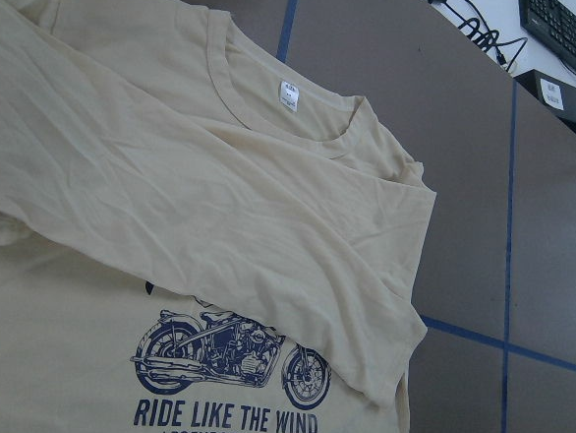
From the look of it, the folded sleeve seen at (214, 183) is 36 cm from the camera.
From the look of it, pixel (170, 402) is 31 cm from the camera.
From the look of it, pixel (460, 223) is 56 cm from the camera.
